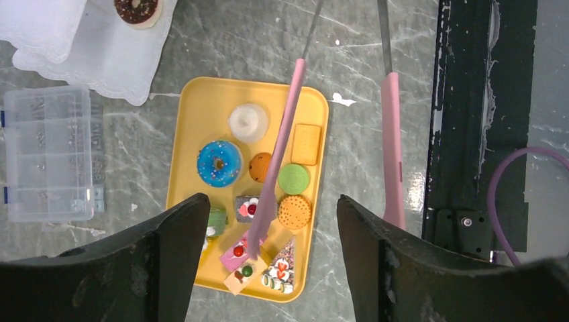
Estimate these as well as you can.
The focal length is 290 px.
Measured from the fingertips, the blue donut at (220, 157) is 10.9 in away.
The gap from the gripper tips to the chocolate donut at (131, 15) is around 16.9 in.
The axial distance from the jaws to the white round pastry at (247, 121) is 8.6 in.
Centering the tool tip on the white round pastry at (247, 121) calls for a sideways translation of 1.8 in left.
